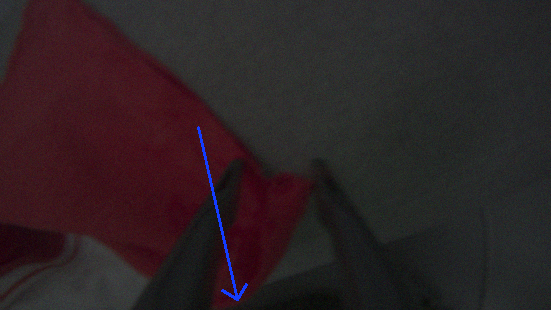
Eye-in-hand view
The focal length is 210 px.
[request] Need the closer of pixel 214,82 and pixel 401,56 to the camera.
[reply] Pixel 401,56
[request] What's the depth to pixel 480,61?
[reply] ~0.087 m
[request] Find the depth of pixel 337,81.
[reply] ~0.105 m
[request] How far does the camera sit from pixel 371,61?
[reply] ~0.100 m
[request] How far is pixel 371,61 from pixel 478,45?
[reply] ~0.044 m
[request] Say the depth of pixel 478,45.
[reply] ~0.086 m
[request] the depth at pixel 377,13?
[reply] ~0.095 m
